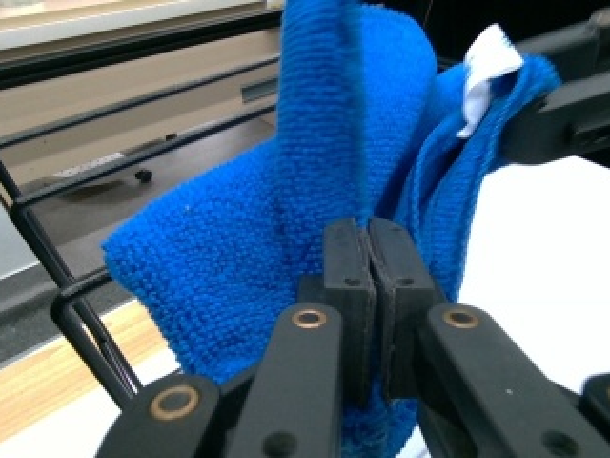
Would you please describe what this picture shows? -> A dark gripper is holding a fluffy blue cloth beside a black wire rack, with a white surface on the right.
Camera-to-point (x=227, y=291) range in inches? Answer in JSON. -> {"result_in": 5.0}
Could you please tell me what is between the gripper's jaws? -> A blue cloth is held between the gripper's jaws.
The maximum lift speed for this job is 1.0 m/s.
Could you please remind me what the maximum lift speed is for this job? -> The maximum lift speed for this job is 1.0 m/s.
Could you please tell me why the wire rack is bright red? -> The rack is actually black.
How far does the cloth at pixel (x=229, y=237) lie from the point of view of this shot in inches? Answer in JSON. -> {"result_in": 5.2}
